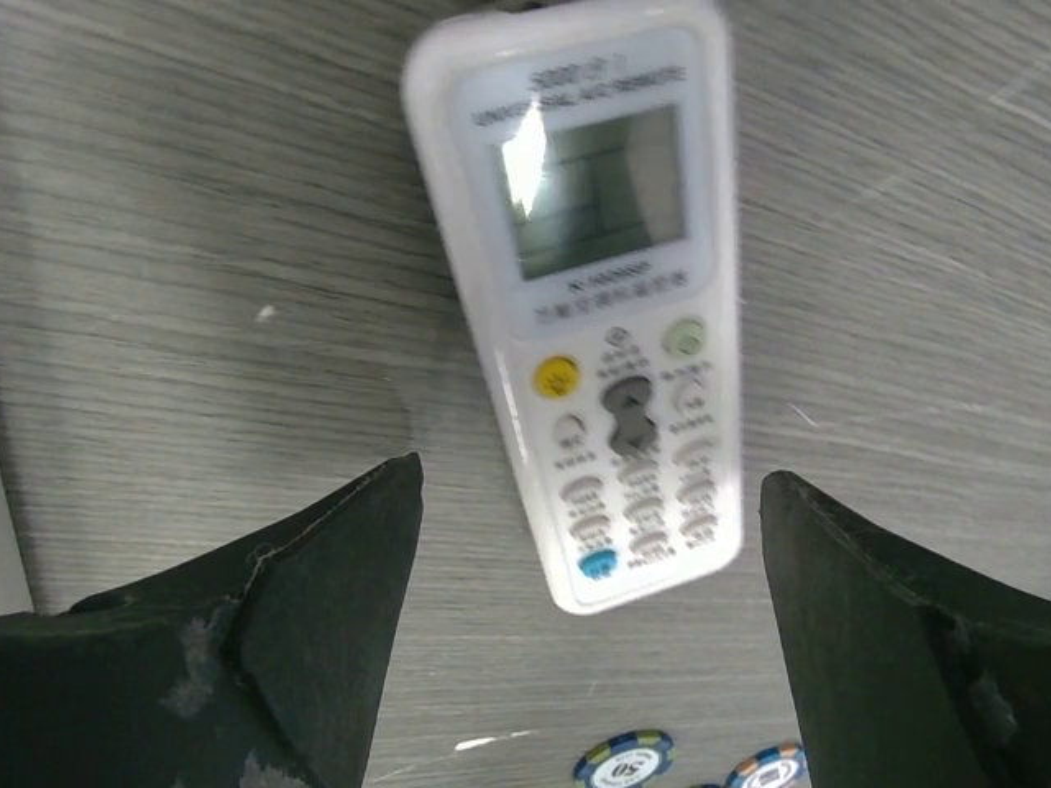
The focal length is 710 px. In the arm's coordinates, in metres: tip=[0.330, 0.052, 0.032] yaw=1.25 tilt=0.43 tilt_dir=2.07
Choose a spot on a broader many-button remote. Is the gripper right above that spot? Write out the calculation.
Broader many-button remote: at (592, 312)
Going straight down, the gripper lands at: (587, 476)
Offset right in the image ≈ 0.001 m
Offset up in the image ≈ 0.039 m
Image right, in the arm's axes = (cos(yaw), sin(yaw)) = (cos(1.25), sin(1.25)) = (0.315, 0.949)
Image up, in the arm's axes = (-sin(yaw), cos(yaw)) = (-0.949, 0.315)
Move = offset right * image right + offset up * image up = 0.001 * (0.315, 0.949) + 0.039 * (-0.949, 0.315) = (-0.037, 0.013) m
Target = tip + move = (0.330, 0.052) + (-0.037, 0.013) = (0.293, 0.065) m
Length of the move = sqrt((-0.037)^2 + 0.013^2) = 0.039 m
Lined up (within 0.02 m)? 0.039 >= 0.02, so no
